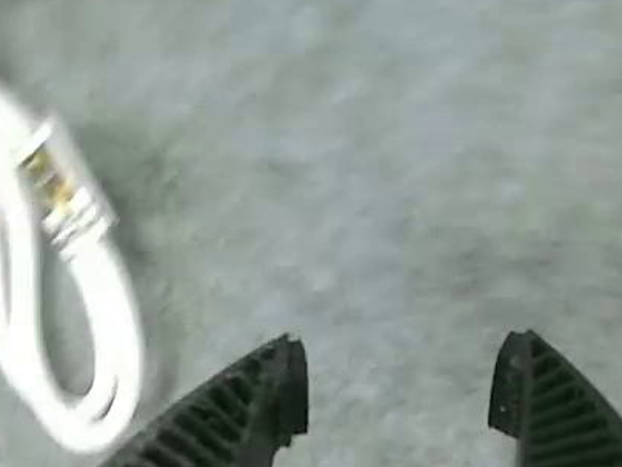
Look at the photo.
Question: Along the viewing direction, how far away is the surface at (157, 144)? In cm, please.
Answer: about 17.7cm

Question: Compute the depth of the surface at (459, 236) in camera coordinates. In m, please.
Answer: about 0.184m

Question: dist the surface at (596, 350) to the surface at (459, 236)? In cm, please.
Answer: about 5.0cm

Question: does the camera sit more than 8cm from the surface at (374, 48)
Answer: yes

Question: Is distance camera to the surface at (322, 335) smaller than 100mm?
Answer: no

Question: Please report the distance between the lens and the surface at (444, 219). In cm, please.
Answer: about 18.3cm

